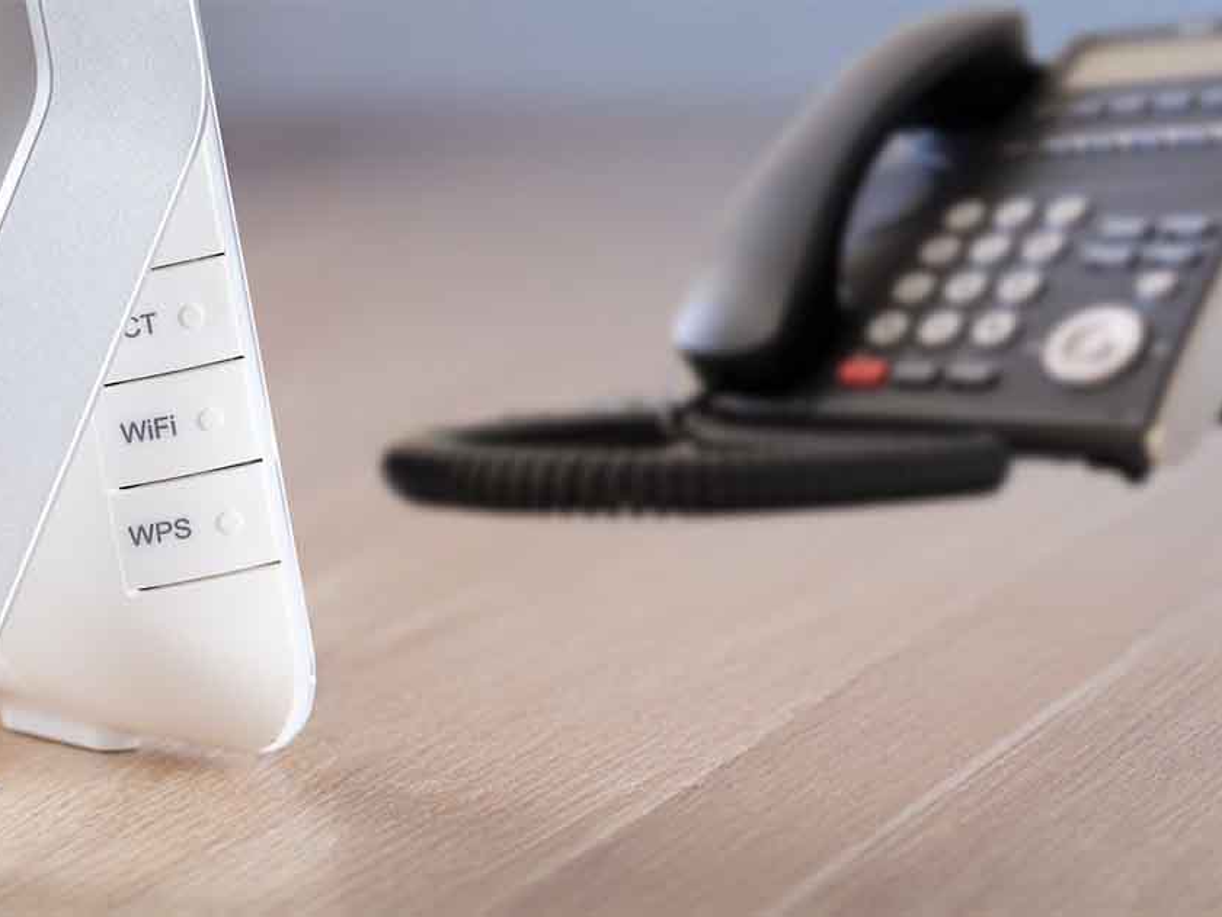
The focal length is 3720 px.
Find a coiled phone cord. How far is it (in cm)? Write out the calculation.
Location: (685, 463)
Edge pixels: (384, 463), (1008, 463)
Apparent span = 1008 - 384 = 624 px
True span ≈ 19.0 cm
Depth = focal length * true span / apparent span = 3720 * 19.0 / 624 = 113.3 cm
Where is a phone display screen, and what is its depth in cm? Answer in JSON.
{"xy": [1186, 57], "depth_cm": 120.4}
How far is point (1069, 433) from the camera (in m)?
1.10
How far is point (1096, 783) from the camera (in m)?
0.89
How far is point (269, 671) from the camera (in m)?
0.91
